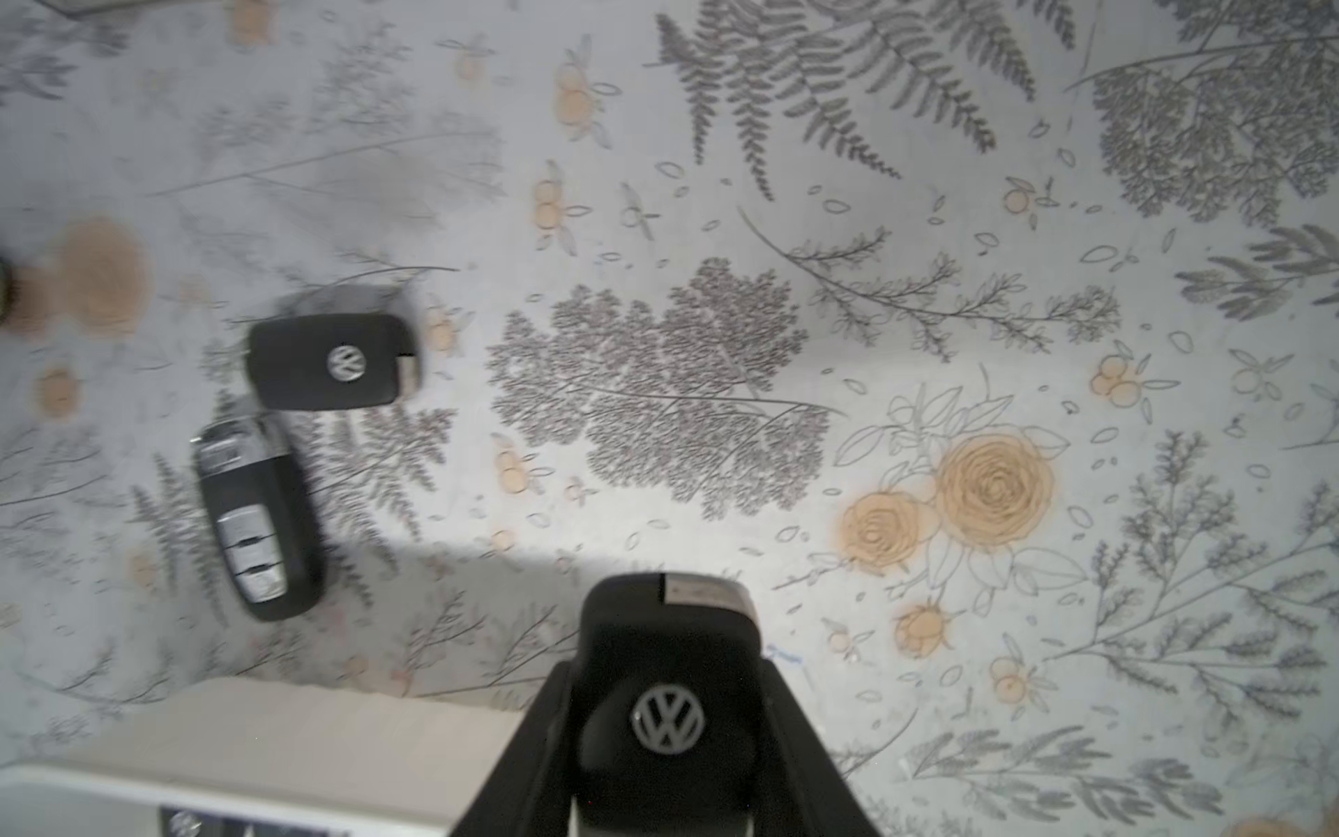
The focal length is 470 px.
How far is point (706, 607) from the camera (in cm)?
8.0
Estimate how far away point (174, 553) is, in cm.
21.0
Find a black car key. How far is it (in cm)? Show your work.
Position in the image: (253, 486)
Endpoints: (230, 418), (294, 615)
Size in the image = √((294 - 230)² + (615 - 418)²) = 207 px
Real size ≈ 7.8 cm
Depth = focal length × real size / size in the image = 470 × 7.8 / 207 = 17.7 cm
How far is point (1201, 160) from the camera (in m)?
0.152
